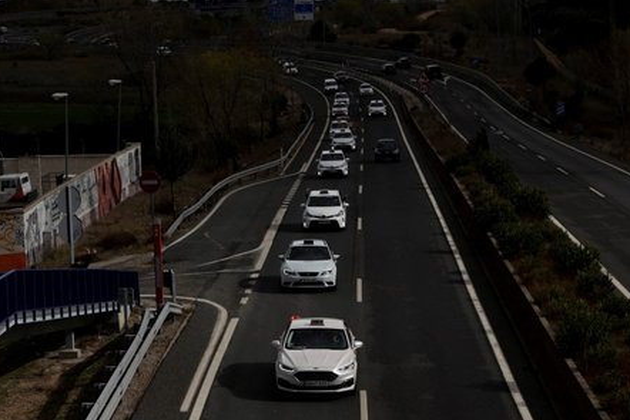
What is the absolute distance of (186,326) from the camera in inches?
1406

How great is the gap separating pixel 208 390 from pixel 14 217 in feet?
123

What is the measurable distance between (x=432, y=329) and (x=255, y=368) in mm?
5970

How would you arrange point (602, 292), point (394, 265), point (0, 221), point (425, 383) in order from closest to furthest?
point (425, 383) < point (602, 292) < point (394, 265) < point (0, 221)

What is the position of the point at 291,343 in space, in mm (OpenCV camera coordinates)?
(-514, 2961, 28856)

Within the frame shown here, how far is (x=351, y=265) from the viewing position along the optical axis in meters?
45.1

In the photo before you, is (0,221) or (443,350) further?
(0,221)

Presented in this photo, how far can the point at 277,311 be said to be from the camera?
3757 cm

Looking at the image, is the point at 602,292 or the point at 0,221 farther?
the point at 0,221

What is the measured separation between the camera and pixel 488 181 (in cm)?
6080

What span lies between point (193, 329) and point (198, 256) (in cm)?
1298

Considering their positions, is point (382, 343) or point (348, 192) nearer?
point (382, 343)

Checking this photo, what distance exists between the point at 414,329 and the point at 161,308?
675 centimetres

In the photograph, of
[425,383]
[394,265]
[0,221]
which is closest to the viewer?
[425,383]

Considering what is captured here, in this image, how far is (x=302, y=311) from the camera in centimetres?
3764

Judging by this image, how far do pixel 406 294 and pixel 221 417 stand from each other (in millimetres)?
14247

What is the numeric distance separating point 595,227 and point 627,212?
481 cm

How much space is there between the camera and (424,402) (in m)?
27.3

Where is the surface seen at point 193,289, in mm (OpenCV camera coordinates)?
(-3835, 2533, 41632)

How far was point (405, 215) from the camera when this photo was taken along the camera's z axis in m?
57.3

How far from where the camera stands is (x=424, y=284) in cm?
4124

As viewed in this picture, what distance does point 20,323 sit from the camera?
103ft

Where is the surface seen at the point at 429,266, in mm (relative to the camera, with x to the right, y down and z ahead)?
(3916, 1948, 44354)
